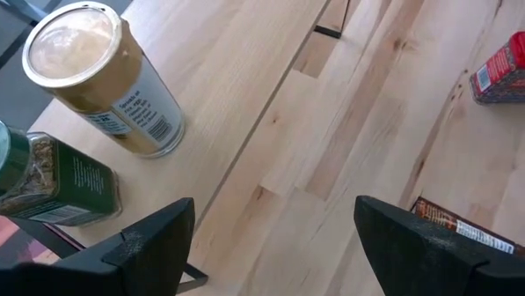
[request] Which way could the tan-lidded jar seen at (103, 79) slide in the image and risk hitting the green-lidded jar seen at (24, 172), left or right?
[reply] Left.
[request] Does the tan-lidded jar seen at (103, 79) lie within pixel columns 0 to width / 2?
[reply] Yes.
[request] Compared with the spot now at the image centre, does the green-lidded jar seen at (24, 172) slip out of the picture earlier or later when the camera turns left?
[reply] Later.
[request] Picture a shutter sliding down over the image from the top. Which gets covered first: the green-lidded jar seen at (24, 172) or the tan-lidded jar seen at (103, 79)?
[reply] The tan-lidded jar.
